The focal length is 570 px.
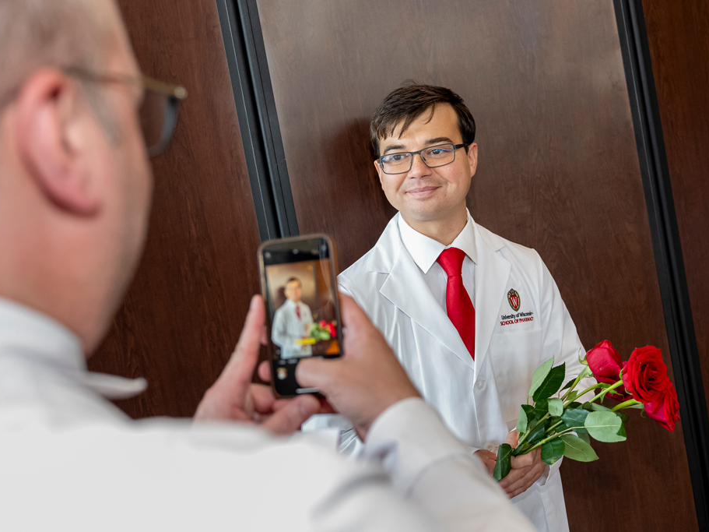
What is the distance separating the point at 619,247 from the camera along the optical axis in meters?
1.89

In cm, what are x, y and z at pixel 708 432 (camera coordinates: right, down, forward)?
(126, 59, 200)

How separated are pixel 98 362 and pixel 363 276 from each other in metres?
0.71

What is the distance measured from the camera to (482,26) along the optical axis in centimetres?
176

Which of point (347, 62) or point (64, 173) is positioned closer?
point (64, 173)

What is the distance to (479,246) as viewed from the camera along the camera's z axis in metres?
1.60

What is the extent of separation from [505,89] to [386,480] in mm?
1639

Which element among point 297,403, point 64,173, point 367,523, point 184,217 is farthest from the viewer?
point 184,217

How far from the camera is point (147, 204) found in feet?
1.68

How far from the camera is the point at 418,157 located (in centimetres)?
150

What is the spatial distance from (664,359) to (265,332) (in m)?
1.70

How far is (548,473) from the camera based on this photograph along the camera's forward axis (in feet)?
4.63

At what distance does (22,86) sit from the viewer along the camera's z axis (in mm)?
409

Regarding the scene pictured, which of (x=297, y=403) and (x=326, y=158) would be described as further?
(x=326, y=158)

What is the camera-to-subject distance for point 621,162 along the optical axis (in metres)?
1.88

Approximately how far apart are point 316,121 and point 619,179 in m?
1.04

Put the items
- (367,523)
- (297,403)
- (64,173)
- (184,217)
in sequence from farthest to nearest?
(184,217), (297,403), (64,173), (367,523)

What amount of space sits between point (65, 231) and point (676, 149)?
2.07 metres

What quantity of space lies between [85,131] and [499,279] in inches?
51.0

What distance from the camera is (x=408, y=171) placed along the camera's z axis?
4.92 ft

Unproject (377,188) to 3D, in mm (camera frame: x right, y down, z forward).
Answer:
(68, -232, 1697)

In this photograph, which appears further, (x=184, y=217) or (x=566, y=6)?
(x=566, y=6)

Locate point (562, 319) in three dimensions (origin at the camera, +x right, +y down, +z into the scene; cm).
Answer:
(58, 15, 157)
